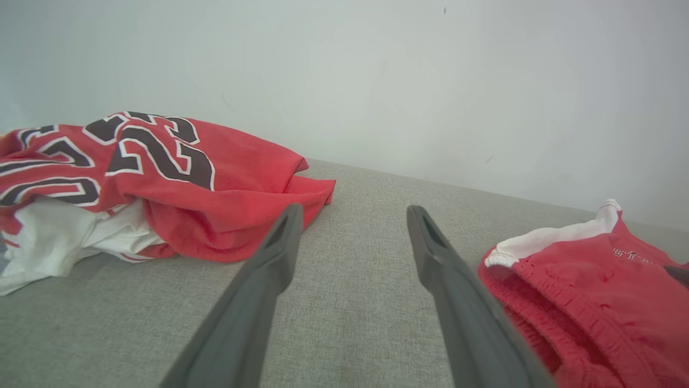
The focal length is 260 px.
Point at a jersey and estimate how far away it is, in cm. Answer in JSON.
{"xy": [162, 178], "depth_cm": 16.9}
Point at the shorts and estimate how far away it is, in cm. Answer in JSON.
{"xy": [592, 281], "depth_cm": 19.9}
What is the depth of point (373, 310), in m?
0.193
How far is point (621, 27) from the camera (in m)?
0.421
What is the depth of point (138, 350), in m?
0.155
